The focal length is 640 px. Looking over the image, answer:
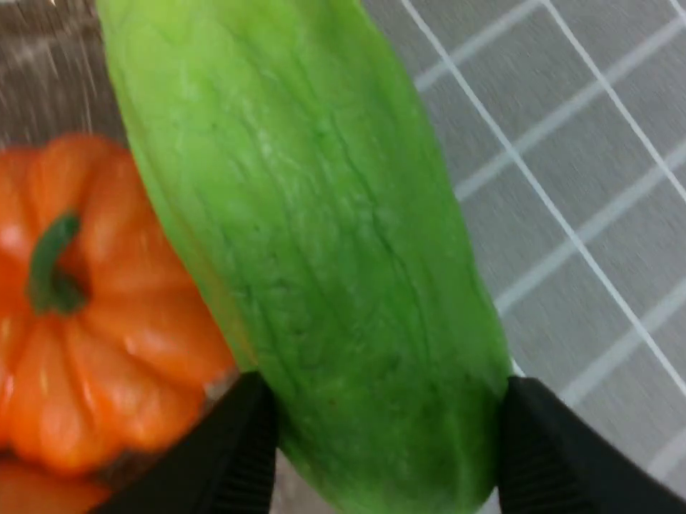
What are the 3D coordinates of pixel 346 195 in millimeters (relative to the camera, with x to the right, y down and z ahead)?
(1, -9, 100)

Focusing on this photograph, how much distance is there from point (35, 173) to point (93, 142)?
0.020m

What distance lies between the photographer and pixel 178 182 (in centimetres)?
10.1

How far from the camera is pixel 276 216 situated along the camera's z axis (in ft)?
0.326

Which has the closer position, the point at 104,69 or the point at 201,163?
the point at 201,163

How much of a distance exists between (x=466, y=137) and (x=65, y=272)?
0.510ft

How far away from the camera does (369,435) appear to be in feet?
0.367

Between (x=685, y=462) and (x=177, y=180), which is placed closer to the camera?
(x=177, y=180)

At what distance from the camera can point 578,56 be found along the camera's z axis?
0.885ft

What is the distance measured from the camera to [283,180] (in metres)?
0.099

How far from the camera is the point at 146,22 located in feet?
0.334

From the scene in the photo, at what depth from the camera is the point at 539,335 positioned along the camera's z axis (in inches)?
9.49

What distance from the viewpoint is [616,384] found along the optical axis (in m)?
0.240

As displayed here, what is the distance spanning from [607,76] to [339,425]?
0.724ft

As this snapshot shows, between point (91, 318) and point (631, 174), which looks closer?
point (91, 318)

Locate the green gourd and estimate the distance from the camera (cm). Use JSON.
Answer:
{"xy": [314, 250], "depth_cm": 10.1}

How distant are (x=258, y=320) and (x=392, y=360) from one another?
0.023 m

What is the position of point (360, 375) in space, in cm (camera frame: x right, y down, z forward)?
(0.3, 2.0, 10.9)
